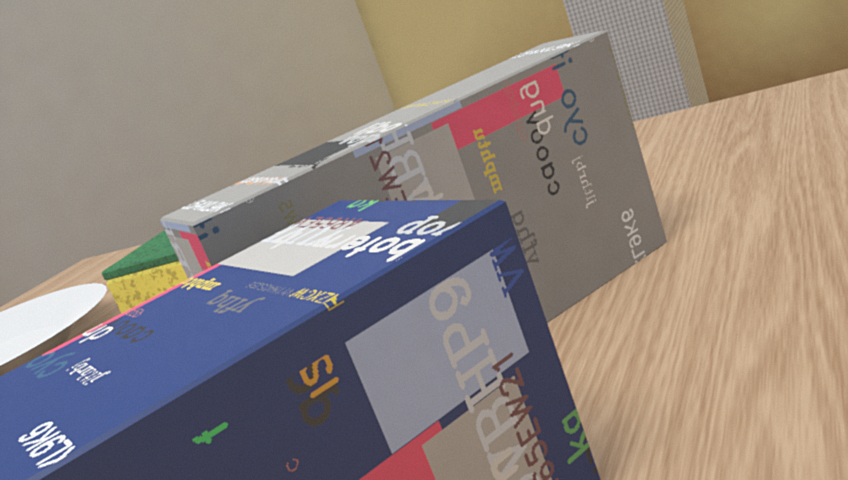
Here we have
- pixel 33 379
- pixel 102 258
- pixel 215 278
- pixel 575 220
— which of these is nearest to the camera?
pixel 33 379

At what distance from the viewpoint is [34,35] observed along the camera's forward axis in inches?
133.41

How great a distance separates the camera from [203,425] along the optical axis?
0.138 m

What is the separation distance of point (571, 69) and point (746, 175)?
4.73 inches

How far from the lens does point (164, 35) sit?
12.381 feet

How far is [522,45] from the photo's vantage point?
3907 millimetres

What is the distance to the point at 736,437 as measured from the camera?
199 millimetres

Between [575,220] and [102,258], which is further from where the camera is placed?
[102,258]

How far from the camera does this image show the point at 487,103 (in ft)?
0.898

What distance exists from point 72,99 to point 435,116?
3599 mm

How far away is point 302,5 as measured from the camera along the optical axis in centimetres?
429.6

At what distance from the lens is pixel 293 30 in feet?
13.957

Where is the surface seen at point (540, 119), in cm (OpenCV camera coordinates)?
(4.1, -4.2, 28.6)

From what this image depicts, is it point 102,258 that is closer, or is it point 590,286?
point 590,286

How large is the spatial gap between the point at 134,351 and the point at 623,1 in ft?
8.507

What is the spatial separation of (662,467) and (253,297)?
0.348 ft

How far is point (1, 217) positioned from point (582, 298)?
346.3 centimetres

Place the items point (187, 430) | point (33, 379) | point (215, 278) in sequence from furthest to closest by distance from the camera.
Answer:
point (215, 278), point (33, 379), point (187, 430)

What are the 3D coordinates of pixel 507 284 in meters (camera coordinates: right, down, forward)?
(0.018, 0.010, 0.176)

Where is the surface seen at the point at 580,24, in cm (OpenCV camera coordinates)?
(50.3, -69.2, 262.7)

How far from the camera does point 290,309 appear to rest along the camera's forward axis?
0.509 feet

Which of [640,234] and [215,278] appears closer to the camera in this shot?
[215,278]

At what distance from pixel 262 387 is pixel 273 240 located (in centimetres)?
7.6
